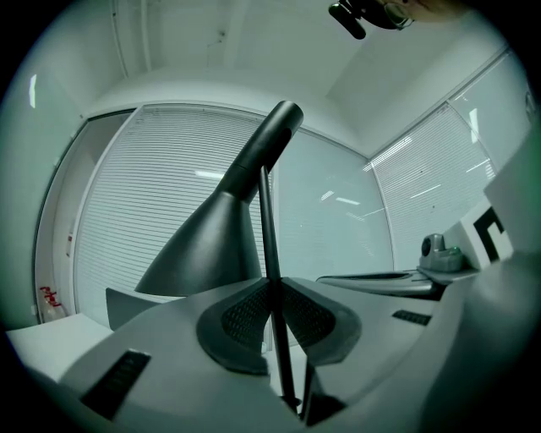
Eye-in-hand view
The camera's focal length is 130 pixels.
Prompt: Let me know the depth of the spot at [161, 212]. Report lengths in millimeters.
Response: 521 millimeters

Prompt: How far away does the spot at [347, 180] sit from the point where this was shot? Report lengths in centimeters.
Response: 102.3 centimeters

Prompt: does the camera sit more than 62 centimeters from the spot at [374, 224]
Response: yes

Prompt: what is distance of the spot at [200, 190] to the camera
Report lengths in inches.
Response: 24.4 inches

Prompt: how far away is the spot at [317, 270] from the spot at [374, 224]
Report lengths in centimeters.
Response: 78.5 centimeters

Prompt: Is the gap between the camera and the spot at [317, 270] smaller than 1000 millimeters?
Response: yes

